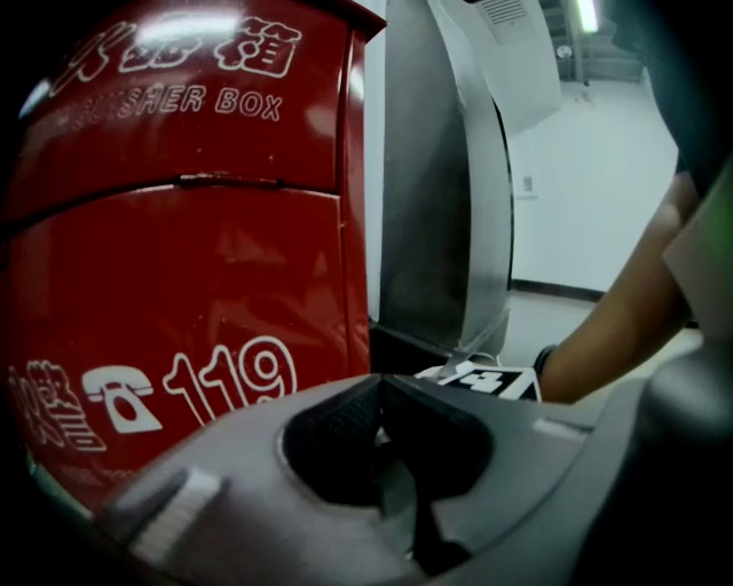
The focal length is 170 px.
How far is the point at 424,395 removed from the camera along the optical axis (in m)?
0.074

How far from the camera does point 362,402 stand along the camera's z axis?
3.24 inches
